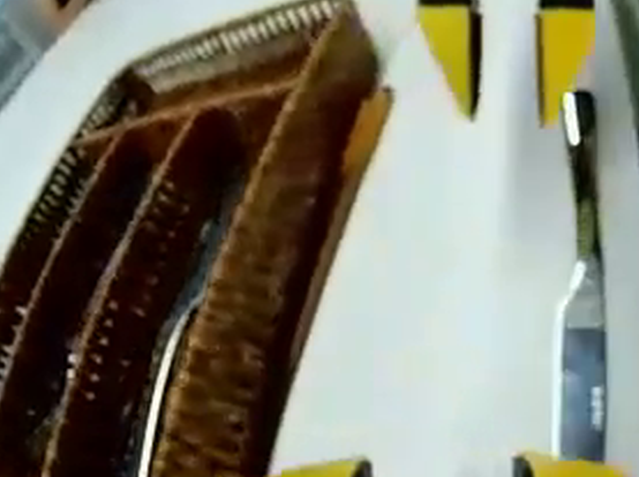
Input: Camera-to-surface at (635, 459) range?
Output: The camera is 12.7 centimetres from the surface at (635, 459).
Input: Where along the depth axis is the surface at (439, 77), counting from the camera?
Output: It's about 27.7 centimetres away.
Input: The surface at (381, 81) — depth?
Output: The surface at (381, 81) sits about 29.8 centimetres away.
Input: Is the surface at (199, 44) at a shallower depth than the surface at (227, 14)?
Output: Yep.
